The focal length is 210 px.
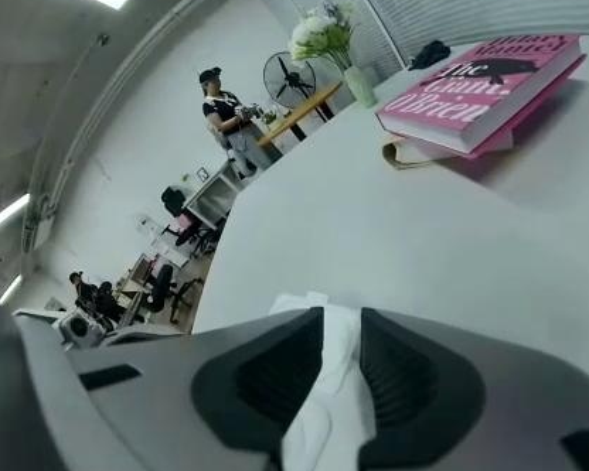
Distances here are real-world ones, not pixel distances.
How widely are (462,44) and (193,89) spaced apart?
11.569 feet

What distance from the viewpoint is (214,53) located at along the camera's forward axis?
246.4cm

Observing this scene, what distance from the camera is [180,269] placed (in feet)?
13.200

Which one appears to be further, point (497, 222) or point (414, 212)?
point (414, 212)

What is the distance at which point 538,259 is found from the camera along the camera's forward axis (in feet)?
0.284

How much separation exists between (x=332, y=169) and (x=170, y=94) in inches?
145.85

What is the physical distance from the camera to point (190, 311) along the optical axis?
260.3cm

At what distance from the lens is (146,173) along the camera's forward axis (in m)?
3.430

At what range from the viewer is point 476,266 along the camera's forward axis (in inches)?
4.82

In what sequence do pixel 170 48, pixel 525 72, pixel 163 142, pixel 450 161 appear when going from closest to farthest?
pixel 525 72
pixel 450 161
pixel 170 48
pixel 163 142

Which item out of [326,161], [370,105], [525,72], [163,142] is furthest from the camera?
[163,142]

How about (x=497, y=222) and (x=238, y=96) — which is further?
(x=238, y=96)

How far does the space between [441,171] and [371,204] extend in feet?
0.309

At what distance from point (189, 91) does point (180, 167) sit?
123.4 centimetres

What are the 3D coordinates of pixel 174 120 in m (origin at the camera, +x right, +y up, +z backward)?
(-1.969, 1.717, -3.008)

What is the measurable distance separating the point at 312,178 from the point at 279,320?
379 mm

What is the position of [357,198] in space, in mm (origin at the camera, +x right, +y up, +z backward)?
(86, 50, -283)

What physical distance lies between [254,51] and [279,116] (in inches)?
70.75

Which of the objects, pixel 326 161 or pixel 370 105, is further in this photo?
pixel 370 105

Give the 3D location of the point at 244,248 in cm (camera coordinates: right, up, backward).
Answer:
(-10.5, -2.7, -45.5)

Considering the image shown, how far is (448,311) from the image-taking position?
12.3 centimetres

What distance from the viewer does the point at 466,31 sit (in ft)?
1.161

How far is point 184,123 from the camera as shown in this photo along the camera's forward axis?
119.83 inches
